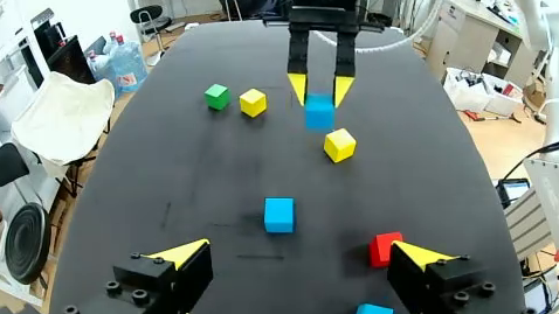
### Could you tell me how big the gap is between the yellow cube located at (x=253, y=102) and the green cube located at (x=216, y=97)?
1.2 in.

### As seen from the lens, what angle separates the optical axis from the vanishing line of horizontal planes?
52°.

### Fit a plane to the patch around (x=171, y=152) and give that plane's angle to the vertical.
90°.

